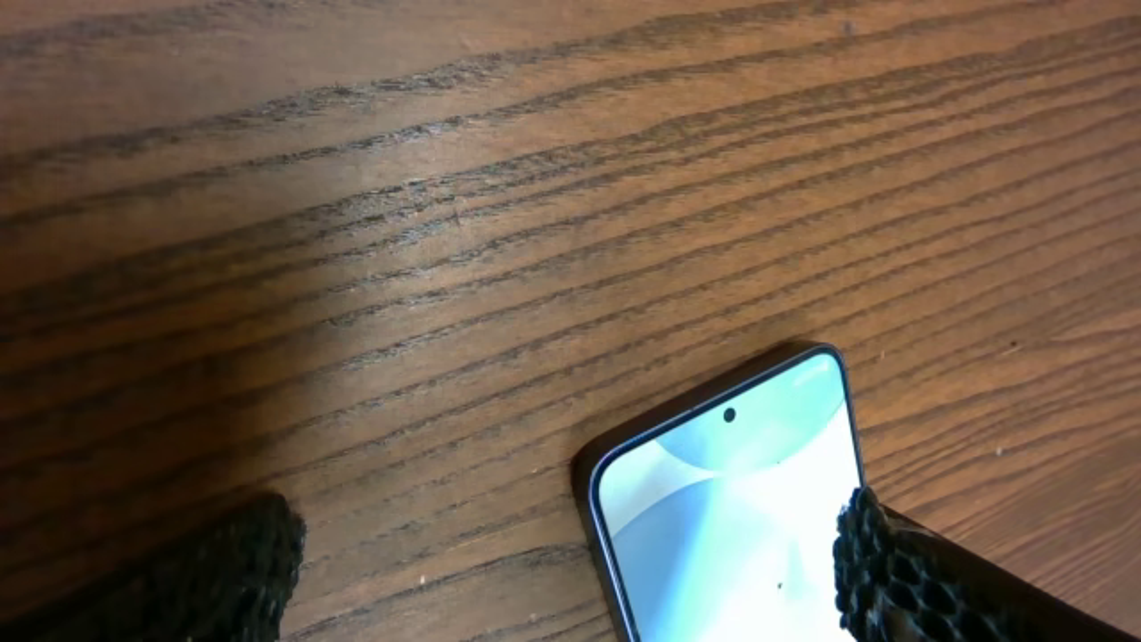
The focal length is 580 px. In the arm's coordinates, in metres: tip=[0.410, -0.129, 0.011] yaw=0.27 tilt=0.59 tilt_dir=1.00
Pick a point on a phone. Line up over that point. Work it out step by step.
Phone: pixel (715, 484)
Going straight down, the gripper lands at: (511, 478)
Gap right in the image ≈ 0.046 m
Gap up in the image ≈ -0.006 m
Image right, in the arm's axes = (cos(yaw), sin(yaw)) = (cos(0.27), sin(0.27)) = (0.964, 0.267)
Image up, in the arm's axes = (-sin(yaw), cos(yaw)) = (-0.267, 0.964)
Move = gap right × image right + gap up × image up = 0.046 × (0.964, 0.267) + (-0.006) × (-0.267, 0.964) = (0.046, 0.006) m
New position = tip + move = (0.410, -0.129) + (0.046, 0.006) = (0.456, -0.123) m
Distance to move = √(0.046² + 0.006²) = 0.046 m
Lined up already (within 0.02 m)? 0.046 ≥ 0.02, so no
